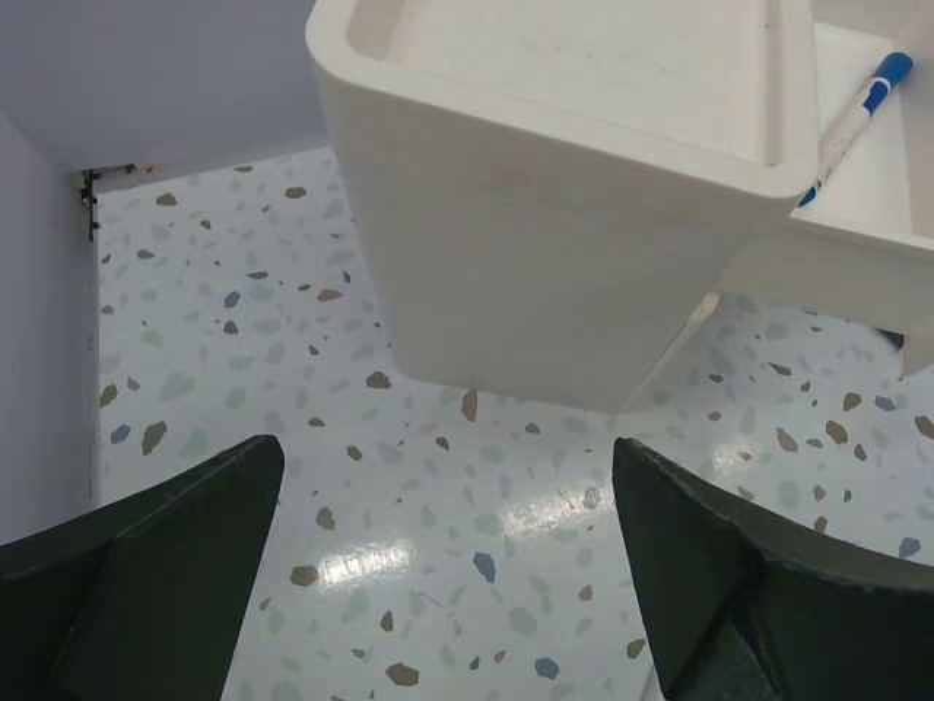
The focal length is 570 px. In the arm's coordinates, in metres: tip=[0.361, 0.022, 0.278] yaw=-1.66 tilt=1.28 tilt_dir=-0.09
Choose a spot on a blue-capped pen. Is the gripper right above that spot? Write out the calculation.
Blue-capped pen: at (896, 64)
Going straight down, the gripper lands at: (467, 556)
Error right in the picture ≈ 0.274 m
Error up in the picture ≈ 0.271 m
Picture right, in the arm's axes = (cos(yaw), sin(yaw)) = (cos(-1.66), sin(-1.66)) = (-0.089, -0.996)
Picture up, in the arm's axes = (-sin(yaw), cos(yaw)) = (0.996, -0.089)
Move = error right × picture right + error up × picture up = 0.274 × (-0.089, -0.996) + 0.271 × (0.996, -0.089) = (0.246, -0.297) m
New position = tip + move = (0.361, 0.022) + (0.246, -0.297) = (0.607, -0.275) m
Distance to move = √(0.246² + (-0.297)²) = 0.386 m
Lined up (within 0.02 m)? 0.386 ≥ 0.02, so no
